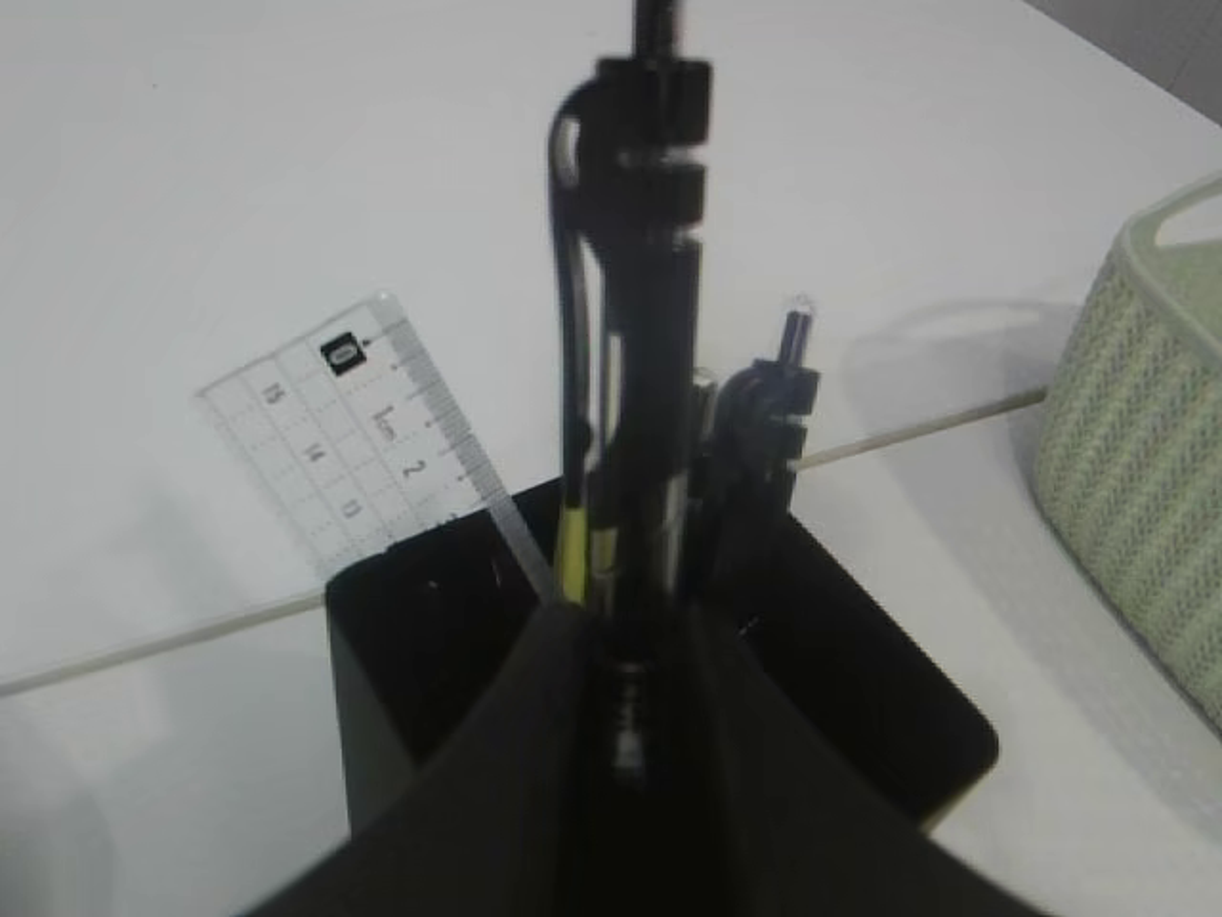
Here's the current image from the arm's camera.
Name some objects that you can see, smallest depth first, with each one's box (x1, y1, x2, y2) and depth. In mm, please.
1. clear plastic ruler: [199, 292, 556, 600]; 132 mm
2. black pen holder: [327, 483, 999, 833]; 134 mm
3. light green basket: [1035, 174, 1222, 728]; 263 mm

